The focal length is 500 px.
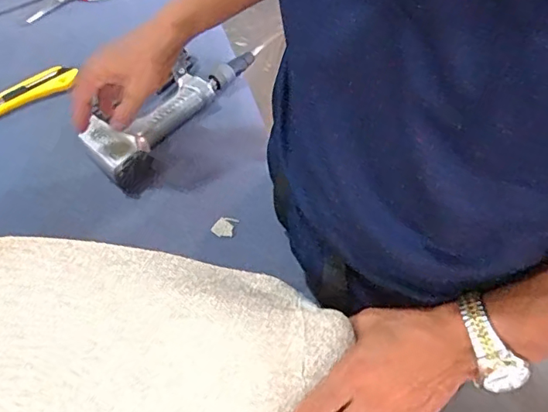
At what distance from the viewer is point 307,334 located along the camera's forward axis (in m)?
0.406

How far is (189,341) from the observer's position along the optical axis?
392 mm

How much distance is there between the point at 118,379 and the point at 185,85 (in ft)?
1.232

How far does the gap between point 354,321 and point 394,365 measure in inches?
2.14

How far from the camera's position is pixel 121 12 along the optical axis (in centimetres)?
74.8

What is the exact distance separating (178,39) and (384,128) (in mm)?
270

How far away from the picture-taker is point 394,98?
0.887ft

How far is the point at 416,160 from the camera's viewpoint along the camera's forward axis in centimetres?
28.4

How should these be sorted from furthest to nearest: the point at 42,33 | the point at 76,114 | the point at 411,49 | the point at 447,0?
the point at 42,33 → the point at 76,114 → the point at 411,49 → the point at 447,0

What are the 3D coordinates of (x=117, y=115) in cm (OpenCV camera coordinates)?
(-16.0, -9.3, 49.6)

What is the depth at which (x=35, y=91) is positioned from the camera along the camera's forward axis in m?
0.655

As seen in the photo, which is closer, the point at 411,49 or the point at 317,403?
the point at 411,49

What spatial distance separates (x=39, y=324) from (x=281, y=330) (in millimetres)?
188

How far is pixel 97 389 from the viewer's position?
15.53 inches

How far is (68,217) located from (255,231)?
0.718ft

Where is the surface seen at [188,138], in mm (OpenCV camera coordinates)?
(-108, -88, 621)

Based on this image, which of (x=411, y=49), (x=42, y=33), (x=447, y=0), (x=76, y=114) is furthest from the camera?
(x=42, y=33)

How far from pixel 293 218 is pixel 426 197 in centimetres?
20.0

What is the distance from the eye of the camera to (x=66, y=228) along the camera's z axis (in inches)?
22.64

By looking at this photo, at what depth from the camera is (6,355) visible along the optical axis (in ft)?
1.324

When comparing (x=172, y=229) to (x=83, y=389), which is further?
(x=172, y=229)

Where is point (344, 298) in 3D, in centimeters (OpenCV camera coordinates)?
(6.3, 7.9, 46.0)

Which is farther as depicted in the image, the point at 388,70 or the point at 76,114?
the point at 76,114
